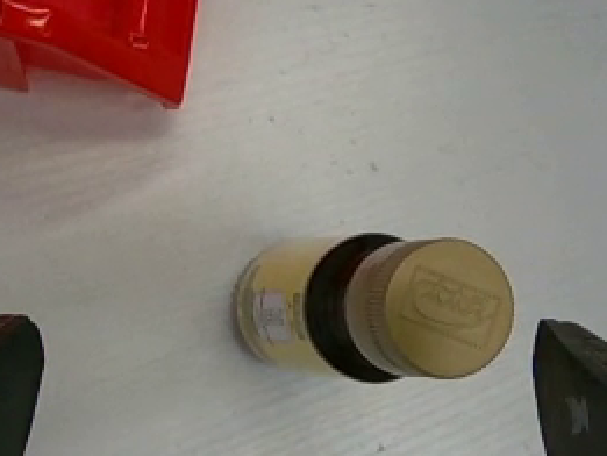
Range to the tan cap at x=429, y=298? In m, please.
0.179
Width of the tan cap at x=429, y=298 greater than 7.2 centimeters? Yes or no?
No.
